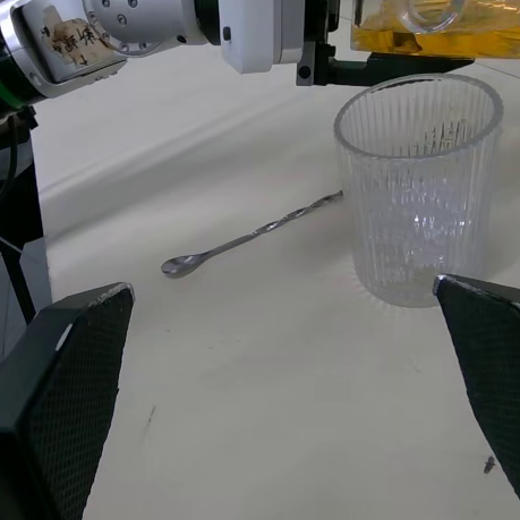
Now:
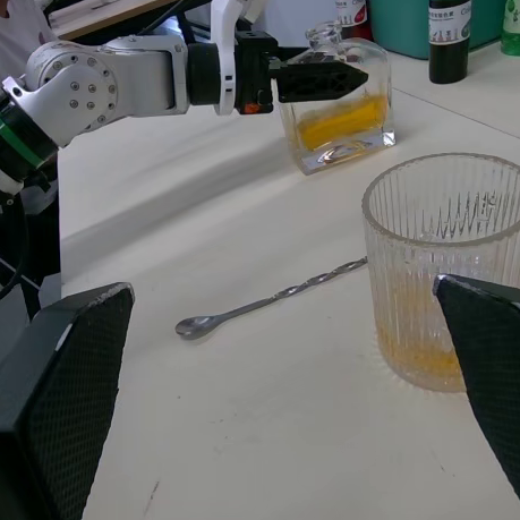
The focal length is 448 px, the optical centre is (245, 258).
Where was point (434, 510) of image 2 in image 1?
[410, 408]
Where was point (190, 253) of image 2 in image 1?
[171, 197]
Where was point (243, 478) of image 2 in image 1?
[234, 397]
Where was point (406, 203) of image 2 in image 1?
[378, 127]
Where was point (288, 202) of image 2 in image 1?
[265, 142]
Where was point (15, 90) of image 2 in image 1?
moved
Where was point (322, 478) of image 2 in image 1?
[308, 391]
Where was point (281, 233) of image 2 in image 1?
[260, 173]
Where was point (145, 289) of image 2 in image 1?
[128, 234]
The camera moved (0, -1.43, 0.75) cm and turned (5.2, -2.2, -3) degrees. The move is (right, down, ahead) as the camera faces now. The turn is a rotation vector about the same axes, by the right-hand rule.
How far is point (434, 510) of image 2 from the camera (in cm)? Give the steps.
In image 1: (410, 408)
Lens distortion: small
With the camera's turn undone = (410, 408) rotated by (-5.2, 2.2, 3) degrees = (427, 467)
Parallax in y = 467 - 510 = -43 px
Pixels from centre = 467 - 258 = 209 px
Depth = (focal length * move down - pixels from centre * move ahead) / parallax = (448 * (-1.43) - 209 * 0.75) / (-43) = (-640.64 - 156.75) / (-43) = -797.39 / (-43) = 18.5 cm
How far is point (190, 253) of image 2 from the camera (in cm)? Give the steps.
In image 1: (171, 197)
Lens distortion: small
With the camera's turn undone = (171, 197) rotated by (-5.2, 2.2, 3) degrees = (191, 235)
Parallax in y = 235 - 253 = -18 px
Pixels from centre = 235 - 258 = -23 px
Depth = (focal length * move down - pixels from centre * move ahead) / parallax = (448 * (-1.43) - (-23) * 0.75) / (-18) = (-640.64 - (-17.25)) / (-18) = -623.39 / (-18) = 34.6 cm
